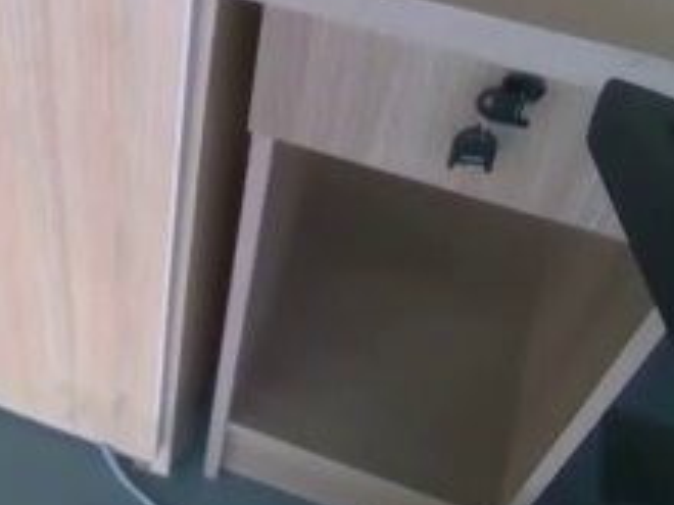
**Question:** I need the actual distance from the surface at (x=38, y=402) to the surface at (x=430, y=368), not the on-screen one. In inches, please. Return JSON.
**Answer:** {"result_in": 15.2}

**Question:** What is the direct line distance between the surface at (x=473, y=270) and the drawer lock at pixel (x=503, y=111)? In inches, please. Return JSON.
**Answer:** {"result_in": 22.3}

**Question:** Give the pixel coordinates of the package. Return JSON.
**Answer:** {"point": null}

